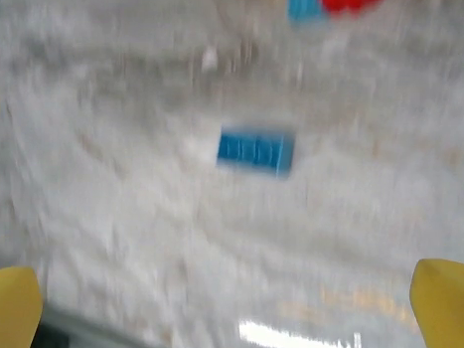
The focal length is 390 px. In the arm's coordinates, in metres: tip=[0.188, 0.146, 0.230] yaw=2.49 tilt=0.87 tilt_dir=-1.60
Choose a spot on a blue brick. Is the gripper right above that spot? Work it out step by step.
Blue brick: pixel (255, 149)
Where the gripper would land: (407, 240)
Offset right in the image ≈ -0.106 m
Offset up in the image ≈ 0.075 m
Image right, in the arm's axes = (cos(yaw), sin(yaw)) = (cos(2.49), sin(2.49)) = (-0.795, 0.606)
Image up, in the arm's axes = (-sin(yaw), cos(yaw)) = (-0.606, -0.795)
Move = offset right * image right + offset up * image up = -0.106 * (-0.795, 0.606) + 0.075 * (-0.606, -0.795) = (0.039, -0.124) m
New position = tip + move = (0.188, 0.146) + (0.039, -0.124) = (0.227, 0.022) m
Length of the move = sqrt(0.039^2 + (-0.124)^2) = 0.130 m
Lined up (within 0.02 m)? 0.130 >= 0.02, so no
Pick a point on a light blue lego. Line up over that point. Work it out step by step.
Light blue lego: pixel (304, 4)
Where the gripper would land: (407, 240)
Offset right in the image ≈ -0.054 m
Offset up in the image ≈ 0.194 m
Image right, in the arm's axes = (cos(yaw), sin(yaw)) = (cos(2.49), sin(2.49)) = (-0.795, 0.606)
Image up, in the arm's axes = (-sin(yaw), cos(yaw)) = (-0.606, -0.795)
Move = offset right * image right + offset up * image up = -0.054 * (-0.795, 0.606) + 0.194 * (-0.606, -0.795) = (-0.075, -0.187) m
New position = tip + move = (0.188, 0.146) + (-0.075, -0.187) = (0.113, -0.041) m
Length of the move = sqrt((-0.075)^2 + (-0.187)^2) = 0.201 m
Lined up already (within 0.02 m)? 0.201 >= 0.02, so no
